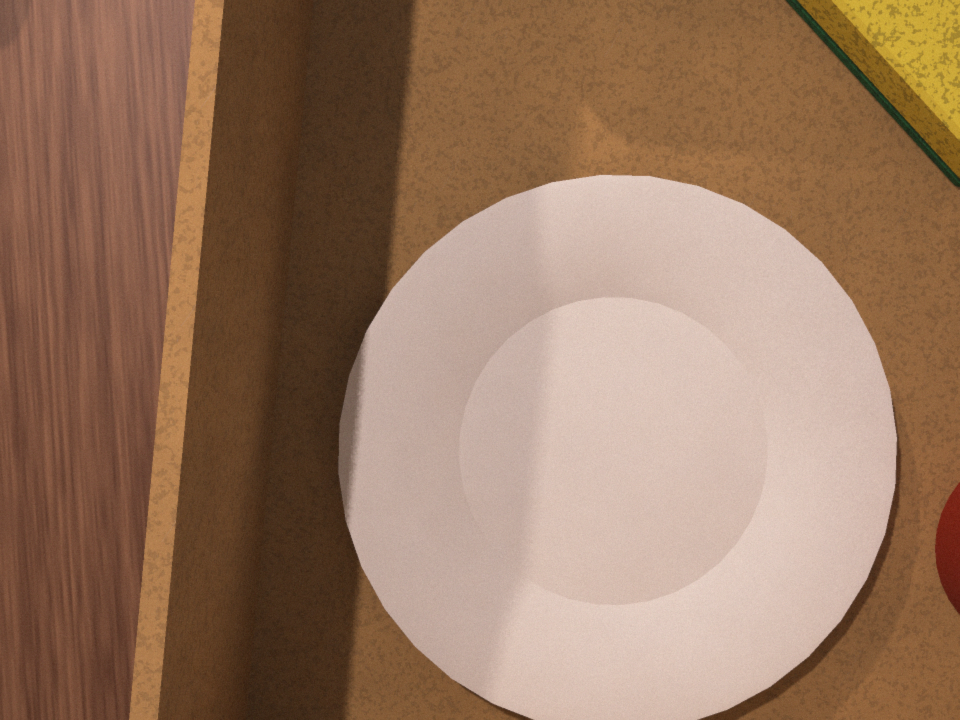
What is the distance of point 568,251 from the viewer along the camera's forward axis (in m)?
0.366

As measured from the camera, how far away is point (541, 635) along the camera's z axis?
370mm

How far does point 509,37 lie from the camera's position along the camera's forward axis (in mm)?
375

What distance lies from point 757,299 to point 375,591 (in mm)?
171

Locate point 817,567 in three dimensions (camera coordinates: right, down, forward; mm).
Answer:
(120, 74, 367)

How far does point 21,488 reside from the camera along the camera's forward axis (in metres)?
0.382

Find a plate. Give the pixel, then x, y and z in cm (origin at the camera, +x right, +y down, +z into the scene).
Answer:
[617,452], at (5.0, 3.4, 37.4)

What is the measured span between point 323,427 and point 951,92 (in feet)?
0.810

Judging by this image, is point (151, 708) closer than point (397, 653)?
Yes

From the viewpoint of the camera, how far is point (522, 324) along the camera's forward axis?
373 mm

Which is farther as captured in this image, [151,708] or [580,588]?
[580,588]

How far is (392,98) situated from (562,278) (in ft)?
0.297

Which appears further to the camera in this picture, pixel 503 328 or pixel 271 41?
pixel 503 328

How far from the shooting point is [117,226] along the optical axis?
0.379m

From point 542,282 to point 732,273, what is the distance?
67 millimetres

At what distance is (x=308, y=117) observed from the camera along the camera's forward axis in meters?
0.375

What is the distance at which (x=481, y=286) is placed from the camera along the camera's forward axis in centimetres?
36.6

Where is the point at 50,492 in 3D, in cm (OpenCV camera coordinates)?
(-15.9, 4.9, 38.2)
